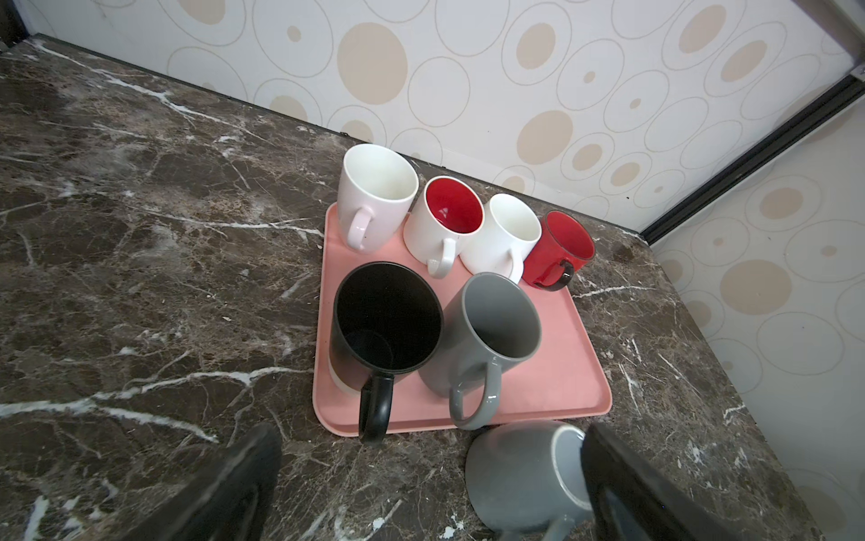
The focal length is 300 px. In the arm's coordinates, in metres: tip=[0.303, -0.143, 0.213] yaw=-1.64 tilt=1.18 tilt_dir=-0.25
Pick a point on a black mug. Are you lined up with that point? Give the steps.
Black mug: pixel (385, 329)
Where the gripper would land if it went straight down: (322, 499)
Error right in the picture ≈ 0.031 m
Error up in the picture ≈ 0.132 m
Picture right, in the arm's axes = (cos(yaw), sin(yaw)) = (cos(-1.64), sin(-1.64)) = (-0.069, -0.998)
Picture up, in the arm's axes = (-sin(yaw), cos(yaw)) = (0.998, -0.069)
Move = error right * picture right + error up * picture up = 0.031 * (-0.069, -0.998) + 0.132 * (0.998, -0.069) = (0.130, -0.040) m
Goal = tip + move = (0.303, -0.143) + (0.130, -0.040) = (0.433, -0.183) m
Distance to move = sqrt(0.130^2 + (-0.040)^2) = 0.136 m
Lined up (within 0.02 m)? 0.136 >= 0.02, so no
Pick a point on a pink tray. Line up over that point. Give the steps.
Pink tray: pixel (557, 386)
Where the gripper would land if it went straight down: (322, 499)
Error right in the picture ≈ 0.268 m
Error up in the picture ≈ 0.117 m
Picture right, in the arm's axes = (cos(yaw), sin(yaw)) = (cos(-1.64), sin(-1.64)) = (-0.069, -0.998)
Picture up, in the arm's axes = (-sin(yaw), cos(yaw)) = (0.998, -0.069)
Move = error right * picture right + error up * picture up = 0.268 * (-0.069, -0.998) + 0.117 * (0.998, -0.069) = (0.098, -0.276) m
Goal = tip + move = (0.303, -0.143) + (0.098, -0.276) = (0.401, -0.419) m
Distance to move = sqrt(0.098^2 + (-0.276)^2) = 0.293 m
Lined up before moving (within 0.02 m)? 0.293 >= 0.02, so no
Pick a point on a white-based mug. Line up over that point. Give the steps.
White-based mug: pixel (380, 179)
Where the gripper would land if it went straight down: (322, 499)
Error right in the picture ≈ -0.006 m (as if seen from straight overhead; perspective puts the point's pixel right of the landing spot)
Error up in the picture ≈ 0.281 m
Picture right, in the arm's axes = (cos(yaw), sin(yaw)) = (cos(-1.64), sin(-1.64)) = (-0.069, -0.998)
Picture up, in the arm's axes = (-sin(yaw), cos(yaw)) = (0.998, -0.069)
Move = error right * picture right + error up * picture up = -0.006 * (-0.069, -0.998) + 0.281 * (0.998, -0.069) = (0.281, -0.013) m
Goal = tip + move = (0.303, -0.143) + (0.281, -0.013) = (0.584, -0.156) m
Distance to move = sqrt(0.281^2 + (-0.013)^2) = 0.281 m
Lined up before moving (within 0.02 m)? 0.281 >= 0.02, so no
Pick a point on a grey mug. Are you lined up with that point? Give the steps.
Grey mug: pixel (491, 329)
Where the gripper would land if it went straight down: (322, 499)
Error right in the picture ≈ 0.131 m
Error up in the picture ≈ 0.132 m
Picture right, in the arm's axes = (cos(yaw), sin(yaw)) = (cos(-1.64), sin(-1.64)) = (-0.069, -0.998)
Picture up, in the arm's axes = (-sin(yaw), cos(yaw)) = (0.998, -0.069)
Move = error right * picture right + error up * picture up = 0.131 * (-0.069, -0.998) + 0.132 * (0.998, -0.069) = (0.123, -0.140) m
Goal = tip + move = (0.303, -0.143) + (0.123, -0.140) = (0.426, -0.283) m
Distance to move = sqrt(0.123^2 + (-0.140)^2) = 0.186 m
Lined up (within 0.02 m)? 0.186 >= 0.02, so no
